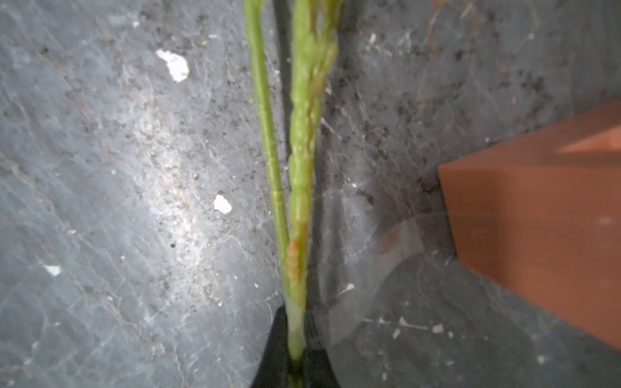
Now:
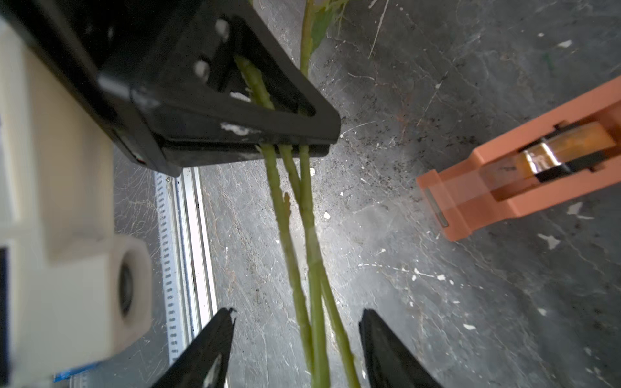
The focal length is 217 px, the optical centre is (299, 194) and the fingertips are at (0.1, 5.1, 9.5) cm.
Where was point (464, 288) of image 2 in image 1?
[465, 341]
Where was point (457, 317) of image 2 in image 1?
[446, 384]
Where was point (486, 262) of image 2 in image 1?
[502, 300]
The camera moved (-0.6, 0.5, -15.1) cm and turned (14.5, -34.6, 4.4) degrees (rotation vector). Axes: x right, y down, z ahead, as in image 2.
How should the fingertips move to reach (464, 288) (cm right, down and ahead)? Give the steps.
Same point in image 1: (465, 341)
Lens distortion: small
Corrected for the turn = (465, 341) rotated by (-14.5, 34.6, -4.4) degrees = (1619, 1028)
Disparity in x = 1619 - 464 = 1155 px
Pixels from centre = 1619 - 299 = 1320 px
Depth = (focal length * move right - pixels from centre * move ahead) / disparity = (217 * (-0.6) - 1320 * (-15.1)) / 1155 = (-130.2 - (-19932)) / 1155 = 19801.8 / 1155 = 17.1 cm
Right of the camera ≈ 13.0 cm
Down from the camera ≈ 6.9 cm
From the fingertips = (right, down, depth) - fingertips = (13.0, 6.9, 17.1) - (0.1, 5.1, 9.5) = (12.9, 1.8, 7.6) cm
Would closing now pinch that exact spot? no
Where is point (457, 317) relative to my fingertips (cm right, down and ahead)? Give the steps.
Same point in image 1: (446, 384)
Lens distortion: small
Corrected for the turn = (446, 384) rotated by (-14.5, 34.6, -4.4) degrees = (1557, 1268)
Disparity in x = 1557 - 457 = 1100 px
Pixels from centre = 1557 - 299 = 1258 px
Depth = (focal length * move right - pixels from centre * move ahead) / disparity = (217 * (-0.6) - 1258 * (-15.1)) / 1100 = (-130.2 - (-18995.8)) / 1100 = 18865.6 / 1100 = 17.2 cm
Right of the camera ≈ 12.5 cm
Down from the camera ≈ 9.1 cm
From the fingertips = (right, down, depth) - fingertips = (12.5, 9.1, 17.2) - (0.1, 5.1, 9.5) = (12.4, 4.0, 7.7) cm
Would closing now pinch that exact spot? no
